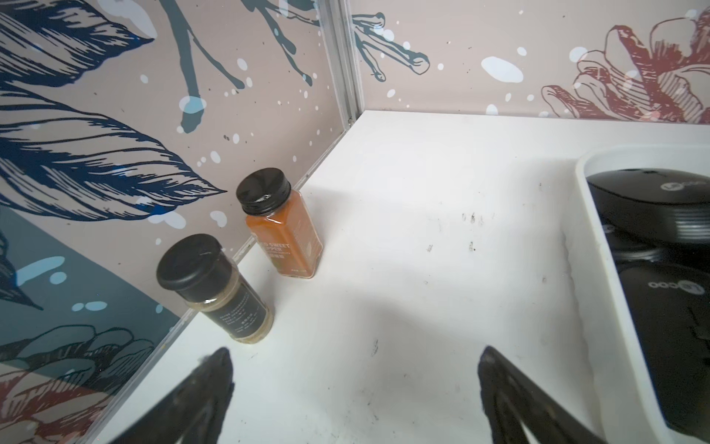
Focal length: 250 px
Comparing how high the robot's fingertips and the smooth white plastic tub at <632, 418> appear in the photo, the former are higher.
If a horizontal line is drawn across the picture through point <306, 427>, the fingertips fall above it.
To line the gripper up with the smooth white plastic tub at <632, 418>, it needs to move 5.2 in right.
